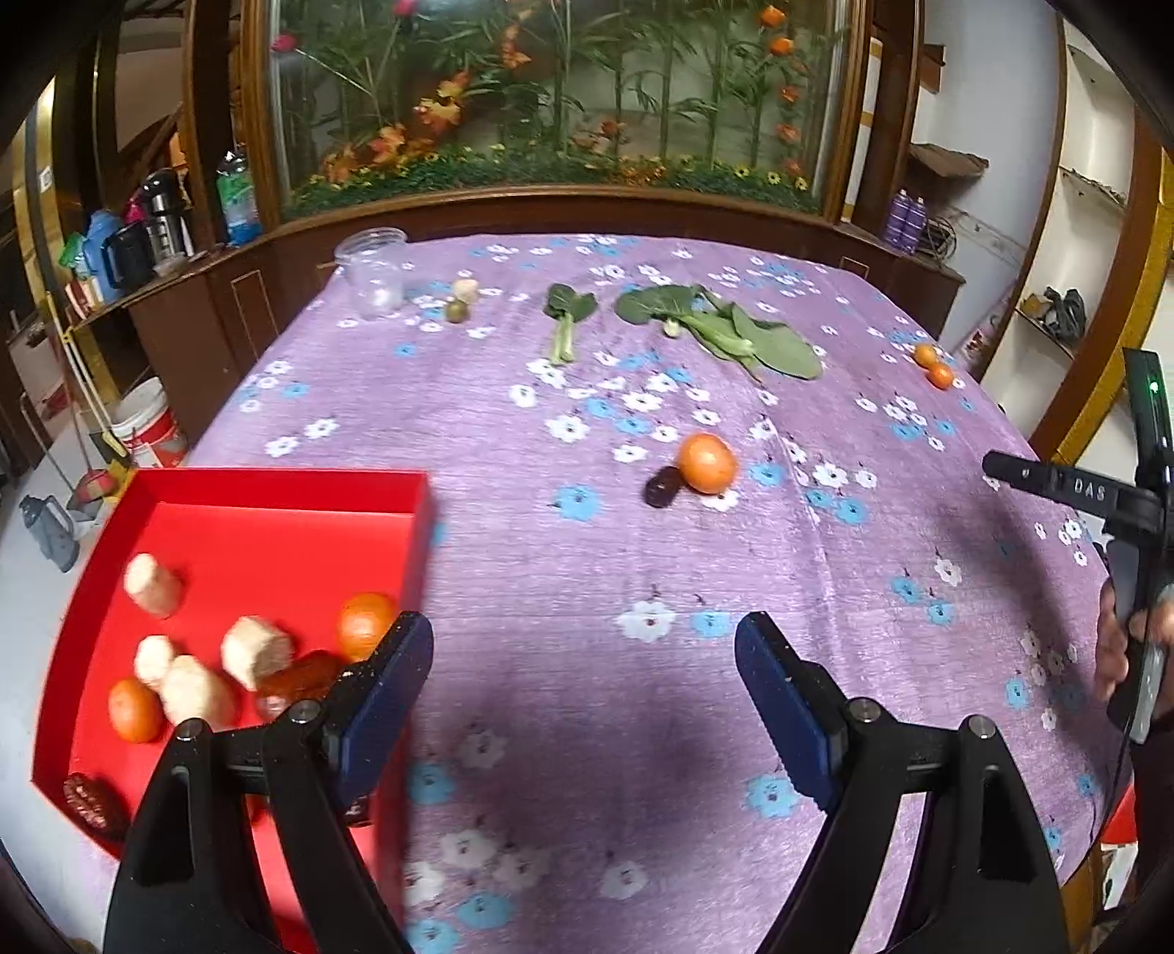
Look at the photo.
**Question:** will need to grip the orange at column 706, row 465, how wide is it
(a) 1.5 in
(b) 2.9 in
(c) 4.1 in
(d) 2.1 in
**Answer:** (a)

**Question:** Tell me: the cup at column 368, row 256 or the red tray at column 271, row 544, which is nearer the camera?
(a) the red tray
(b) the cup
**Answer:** (a)

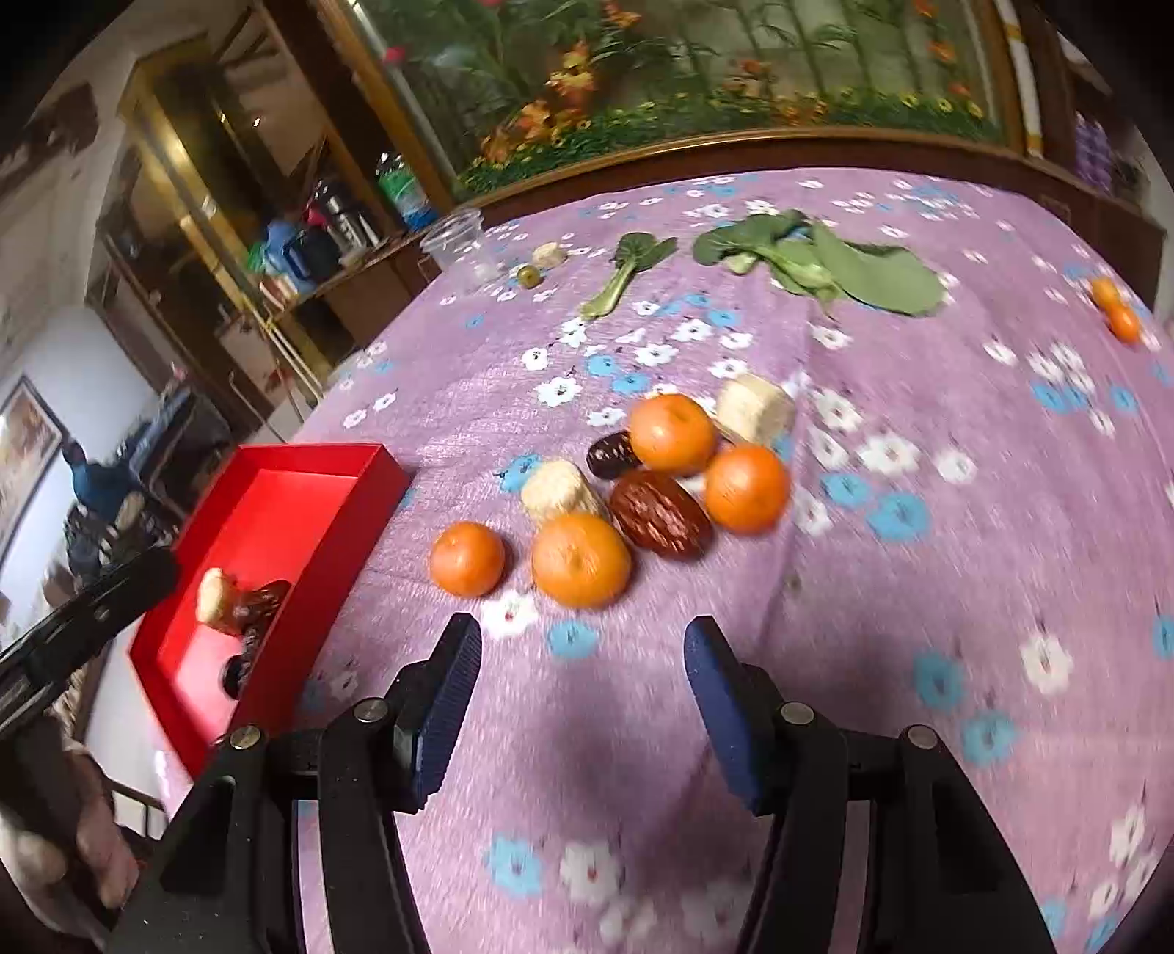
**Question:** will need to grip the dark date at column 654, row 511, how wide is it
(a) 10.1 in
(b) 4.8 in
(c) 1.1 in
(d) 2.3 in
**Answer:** (c)

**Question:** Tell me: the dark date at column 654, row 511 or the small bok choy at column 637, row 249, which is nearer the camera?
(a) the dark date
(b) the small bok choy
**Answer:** (a)

